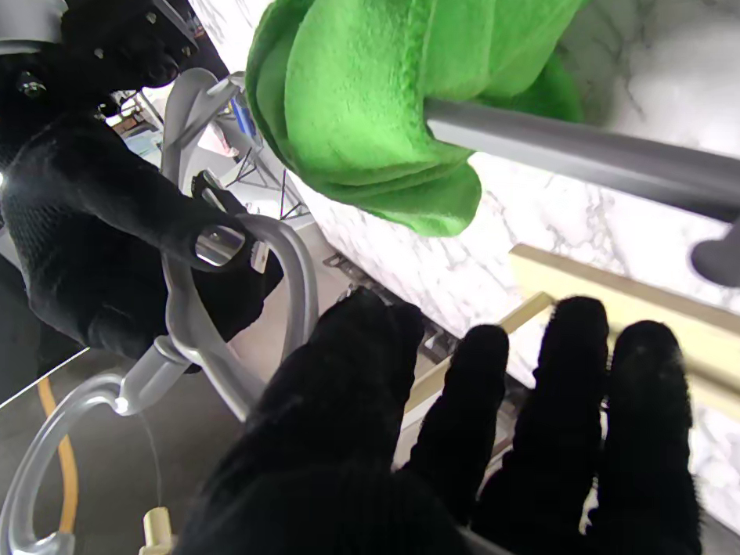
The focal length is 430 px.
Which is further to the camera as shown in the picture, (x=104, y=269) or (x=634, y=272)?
(x=634, y=272)

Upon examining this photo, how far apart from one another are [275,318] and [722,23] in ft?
2.531

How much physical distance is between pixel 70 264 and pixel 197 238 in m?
0.061

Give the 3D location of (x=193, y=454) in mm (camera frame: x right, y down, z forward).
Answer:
(-284, 288, 703)

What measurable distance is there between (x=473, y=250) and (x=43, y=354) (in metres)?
4.951

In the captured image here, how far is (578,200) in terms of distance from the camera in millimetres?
277

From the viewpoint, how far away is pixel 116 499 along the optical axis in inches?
26.55

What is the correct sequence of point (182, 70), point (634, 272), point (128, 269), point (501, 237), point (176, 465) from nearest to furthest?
point (128, 269) → point (182, 70) → point (634, 272) → point (501, 237) → point (176, 465)

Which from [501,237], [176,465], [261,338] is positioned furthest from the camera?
[261,338]

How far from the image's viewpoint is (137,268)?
0.597ft

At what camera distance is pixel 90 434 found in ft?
2.617

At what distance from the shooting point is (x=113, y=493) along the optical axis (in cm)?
68.6

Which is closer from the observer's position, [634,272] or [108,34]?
[108,34]

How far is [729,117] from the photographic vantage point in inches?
6.87

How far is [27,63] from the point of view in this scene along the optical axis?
0.613 ft

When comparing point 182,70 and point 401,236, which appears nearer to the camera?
point 182,70

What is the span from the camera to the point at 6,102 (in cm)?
18.8

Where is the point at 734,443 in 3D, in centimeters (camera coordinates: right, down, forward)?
(26.7, 12.1, 28.7)

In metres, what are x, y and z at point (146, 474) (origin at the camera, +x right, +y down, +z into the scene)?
(-0.358, 0.317, 0.698)

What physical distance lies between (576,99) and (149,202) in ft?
0.707

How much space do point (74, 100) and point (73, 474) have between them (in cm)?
77.7

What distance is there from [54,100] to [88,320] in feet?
0.329

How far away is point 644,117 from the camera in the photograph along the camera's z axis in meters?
0.207
